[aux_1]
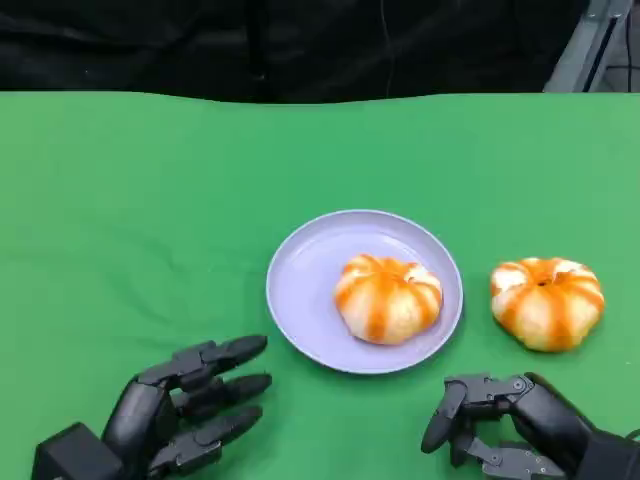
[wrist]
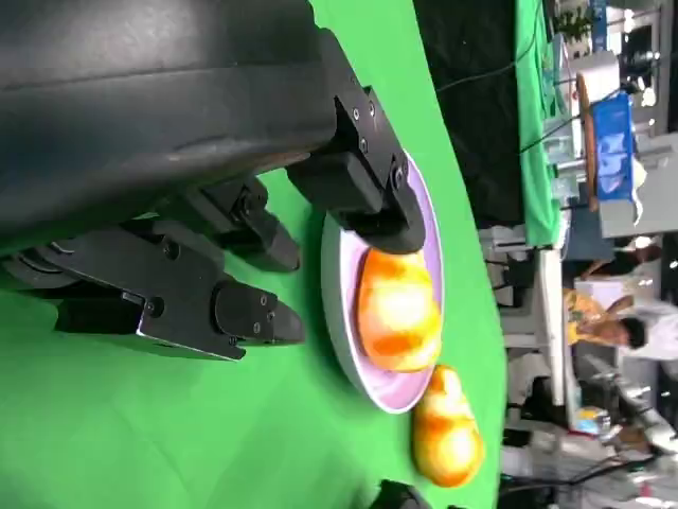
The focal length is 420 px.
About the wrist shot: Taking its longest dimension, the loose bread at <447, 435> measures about 10.0 centimetres.
